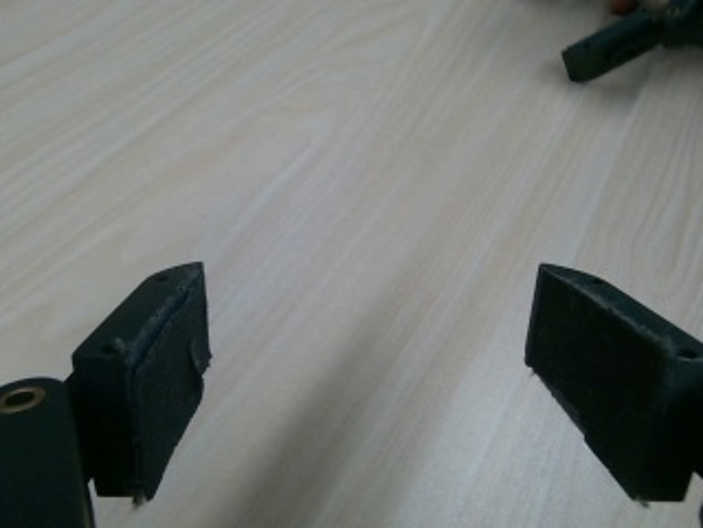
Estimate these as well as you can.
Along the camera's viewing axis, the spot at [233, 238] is 18.6 cm out.
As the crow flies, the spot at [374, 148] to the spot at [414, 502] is 14.7 cm.
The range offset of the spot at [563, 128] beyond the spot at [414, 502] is 9.8 cm.
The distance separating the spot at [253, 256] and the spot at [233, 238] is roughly 1.1 cm.
